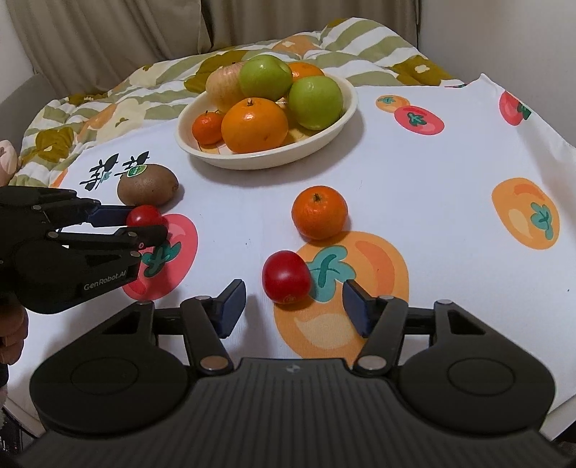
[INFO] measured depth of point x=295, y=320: 16 centimetres
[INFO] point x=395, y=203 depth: 20 centimetres
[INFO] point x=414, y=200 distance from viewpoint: 20 centimetres
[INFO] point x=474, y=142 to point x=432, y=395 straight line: 29 centimetres
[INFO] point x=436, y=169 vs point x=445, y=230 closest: point x=445, y=230
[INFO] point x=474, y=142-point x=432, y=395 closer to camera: point x=432, y=395
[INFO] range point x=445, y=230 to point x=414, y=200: 4 centimetres
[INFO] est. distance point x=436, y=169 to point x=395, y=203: 6 centimetres
